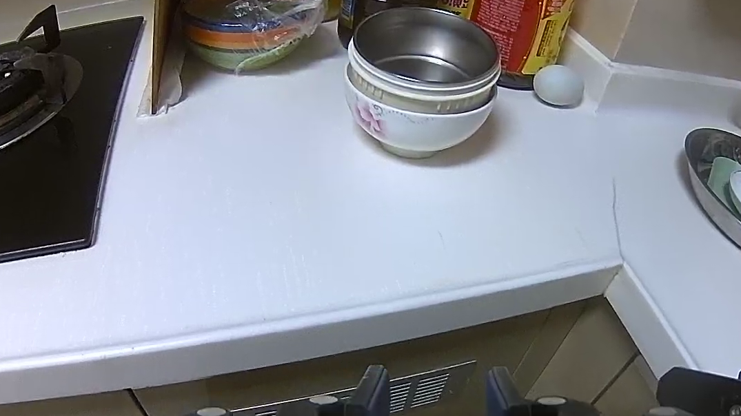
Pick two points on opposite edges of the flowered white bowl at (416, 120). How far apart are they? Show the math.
Physical span ≈ 10.1 cm
Opposite edges: (348, 105), (477, 129)
Span in the image = √((477 − 348)² + (129 − 105)²) = 131 px
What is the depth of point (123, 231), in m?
0.310
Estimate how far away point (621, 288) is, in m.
0.381
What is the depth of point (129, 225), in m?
0.315
